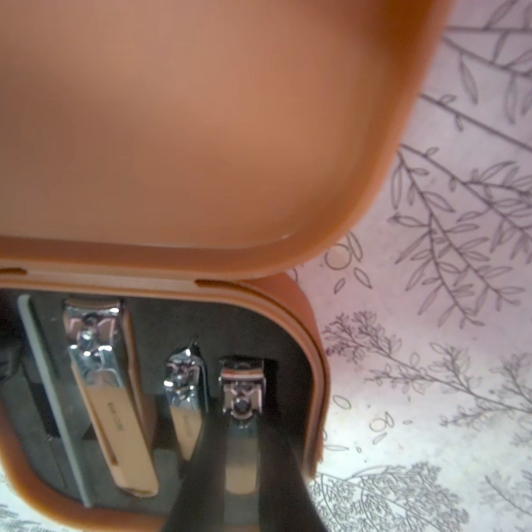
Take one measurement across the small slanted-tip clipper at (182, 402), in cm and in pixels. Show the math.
Real span ≈ 1.2 cm
Edges: (168, 404), (207, 400)
Apparent span = sqrt((207 - 168)^2 + (404 - 400)^2) = 39 px
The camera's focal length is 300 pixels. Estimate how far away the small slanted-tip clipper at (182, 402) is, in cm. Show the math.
Depth = focal length * real span / apparent span = 300 * 1.2 / 39 = 9.2 cm
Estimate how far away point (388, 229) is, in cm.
8.0
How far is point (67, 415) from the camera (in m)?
0.097
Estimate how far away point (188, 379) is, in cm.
8.7
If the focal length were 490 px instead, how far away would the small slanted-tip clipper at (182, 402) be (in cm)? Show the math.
Depth = focal length * real span / apparent span = 490 * 1.2 / 39 = 15.1 cm
